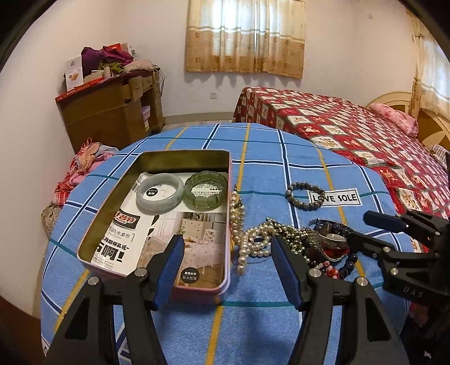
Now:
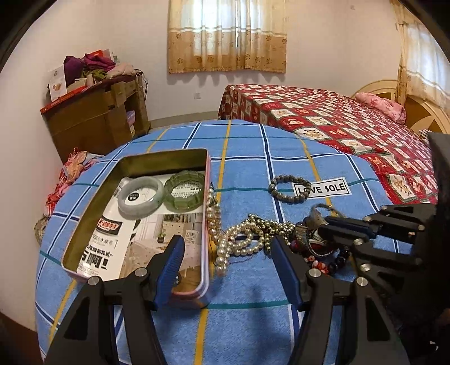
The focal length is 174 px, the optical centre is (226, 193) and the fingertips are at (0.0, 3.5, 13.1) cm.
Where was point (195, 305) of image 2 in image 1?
[212, 302]
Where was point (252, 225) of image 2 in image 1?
[270, 228]
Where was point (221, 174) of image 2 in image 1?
[240, 177]
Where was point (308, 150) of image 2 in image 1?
[324, 159]
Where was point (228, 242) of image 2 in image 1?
[248, 243]
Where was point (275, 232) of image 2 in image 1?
[291, 236]
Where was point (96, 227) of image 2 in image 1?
[112, 219]
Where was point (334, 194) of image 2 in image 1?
[346, 204]
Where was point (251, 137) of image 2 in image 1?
[270, 143]
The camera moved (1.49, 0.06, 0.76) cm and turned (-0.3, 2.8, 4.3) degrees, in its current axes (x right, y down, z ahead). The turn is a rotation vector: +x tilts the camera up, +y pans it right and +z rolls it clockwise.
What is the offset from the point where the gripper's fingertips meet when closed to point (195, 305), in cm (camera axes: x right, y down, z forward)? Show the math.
In image 1: (212, 302)
Lens distortion: too large to triangulate
Depth: about 11.8 cm
Right of the camera: about -2.5 cm
Down from the camera: about 9.1 cm
Offset = (right, down, depth) - fingertips = (-2.5, 9.1, 11.8) - (0.0, 3.5, 13.1) = (-2.5, 5.6, -1.3) cm
Would closing now pinch that exact spot? no
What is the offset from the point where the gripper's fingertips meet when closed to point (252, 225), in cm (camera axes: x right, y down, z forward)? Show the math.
In image 1: (270, 228)
Lens distortion: too large to triangulate
Depth: about 18.7 cm
Right of the camera = (x - centre x) * depth / focal length = (252 - 226) * 18.7 / 174 = 2.8 cm
Down from the camera = (y - centre y) * depth / focal length = (225 - 193) * 18.7 / 174 = 3.4 cm
Offset = (right, down, depth) - fingertips = (2.8, 3.4, 18.7) - (0.0, 3.5, 13.1) = (2.8, -0.1, 5.6) cm
Would closing now pinch that exact spot? no
